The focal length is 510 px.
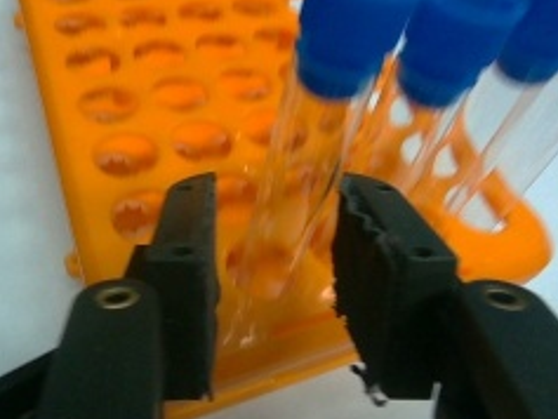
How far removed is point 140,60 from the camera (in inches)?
6.69

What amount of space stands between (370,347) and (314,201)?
26mm

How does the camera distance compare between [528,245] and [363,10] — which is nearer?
[363,10]

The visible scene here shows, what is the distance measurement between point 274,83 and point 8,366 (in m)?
0.122

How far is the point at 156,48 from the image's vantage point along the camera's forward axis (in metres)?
0.176

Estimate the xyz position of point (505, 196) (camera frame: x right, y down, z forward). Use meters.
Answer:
(0.061, -0.004, 0.146)

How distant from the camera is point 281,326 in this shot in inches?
4.67

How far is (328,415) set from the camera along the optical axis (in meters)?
0.154

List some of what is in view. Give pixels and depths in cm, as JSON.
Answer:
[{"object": "orange plastic tube rack", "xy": [203, 140], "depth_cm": 15.1}]

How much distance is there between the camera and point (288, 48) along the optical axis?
19.0 centimetres

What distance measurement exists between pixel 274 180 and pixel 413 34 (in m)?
0.034

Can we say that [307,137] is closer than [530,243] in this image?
Yes

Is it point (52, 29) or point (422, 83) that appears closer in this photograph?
point (422, 83)

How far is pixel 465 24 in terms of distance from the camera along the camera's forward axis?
0.267 feet

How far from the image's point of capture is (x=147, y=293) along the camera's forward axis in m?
0.070

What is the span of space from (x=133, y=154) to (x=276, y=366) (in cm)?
7.0

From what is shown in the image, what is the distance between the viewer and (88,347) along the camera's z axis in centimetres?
6.0

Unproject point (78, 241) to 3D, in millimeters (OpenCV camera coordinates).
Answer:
(-49, 8, 121)
